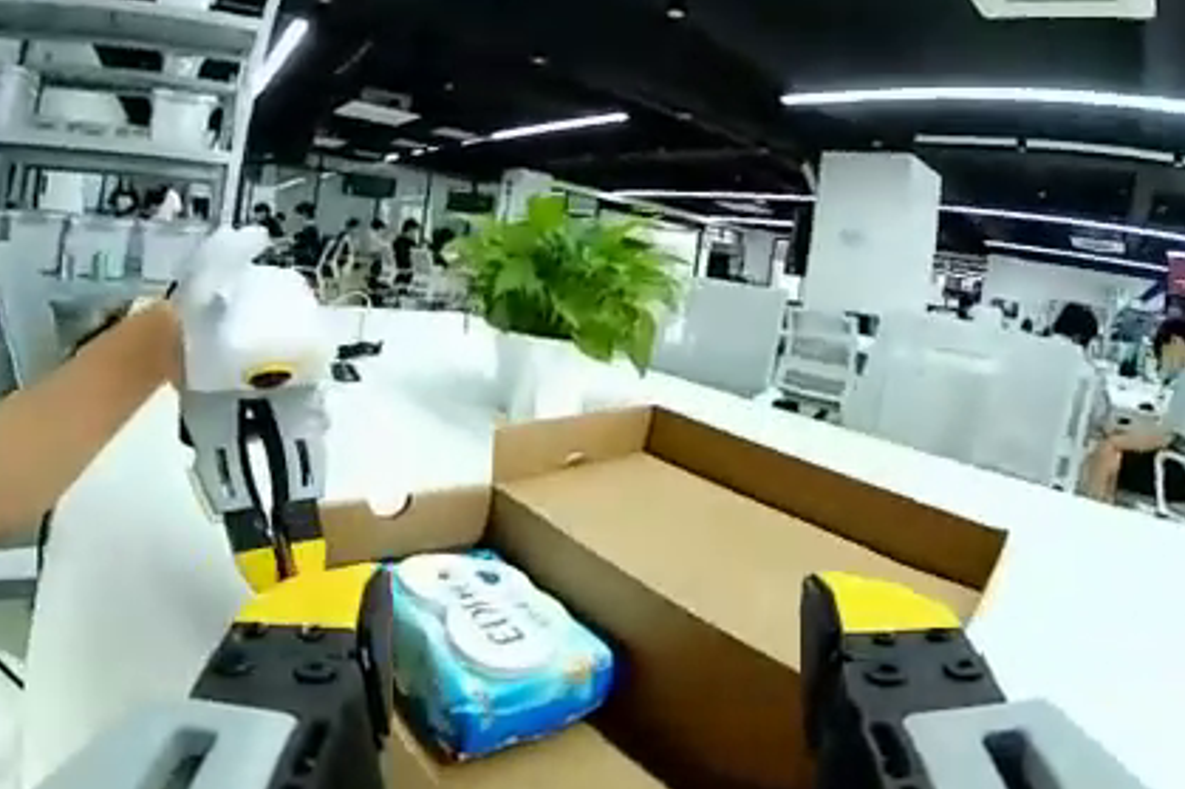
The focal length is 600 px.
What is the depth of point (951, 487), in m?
0.734
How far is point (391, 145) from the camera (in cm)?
532.8
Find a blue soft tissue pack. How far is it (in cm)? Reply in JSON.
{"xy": [493, 660], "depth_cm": 23.9}
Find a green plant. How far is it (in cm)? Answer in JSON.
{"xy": [550, 272], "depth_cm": 84.0}
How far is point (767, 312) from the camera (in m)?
1.961
